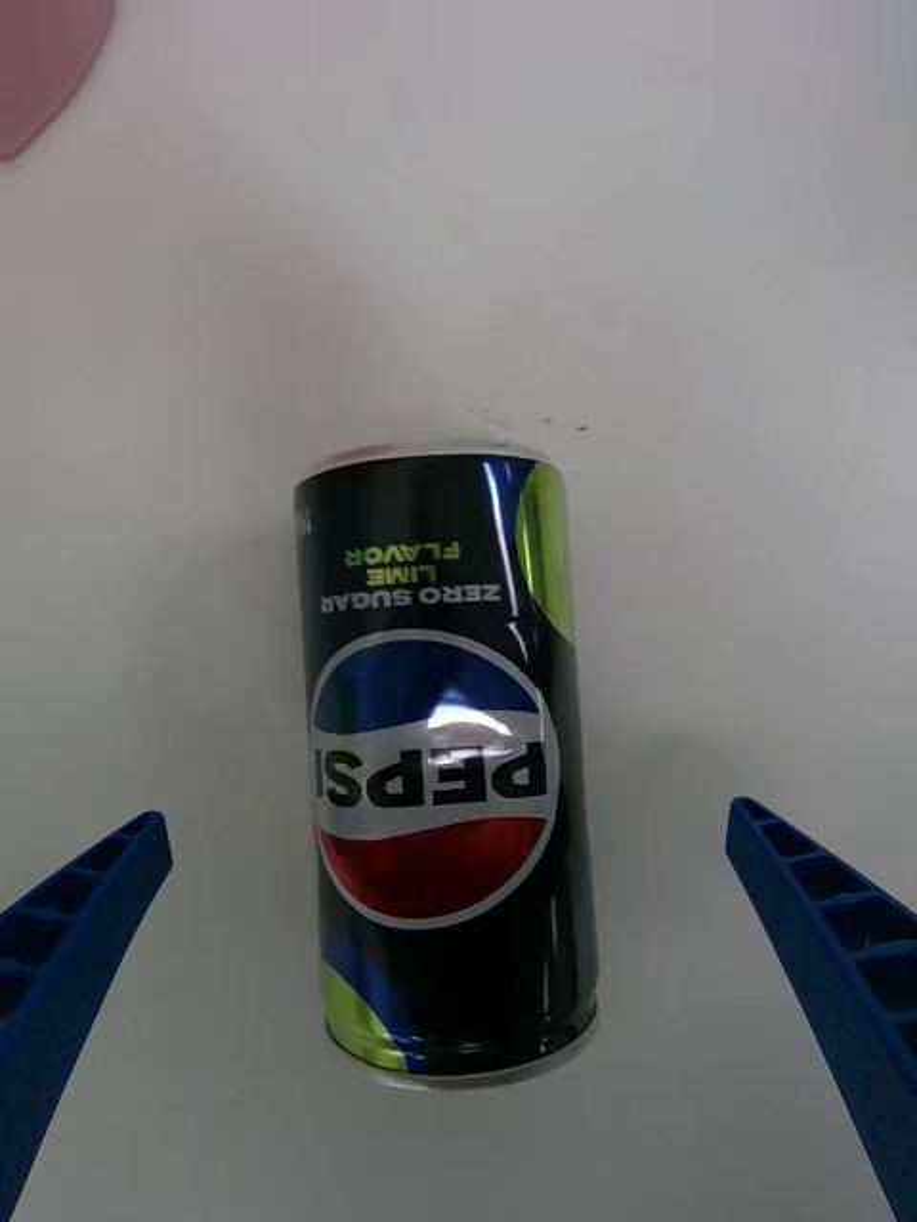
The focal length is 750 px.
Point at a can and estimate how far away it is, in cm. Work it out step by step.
Location: (447, 753)
Edge pixels: (430, 451), (465, 1078)
Span in the image = √((465 − 430)² + (1078 − 451)²) = 628 px
Real span ≈ 9.9 cm
Distance from the camera = focal length × real span / span in the image = 750 × 9.9 / 628 = 11.8 cm
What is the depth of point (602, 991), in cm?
16.4
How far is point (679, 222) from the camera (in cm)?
17.8
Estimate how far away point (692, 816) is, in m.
0.168
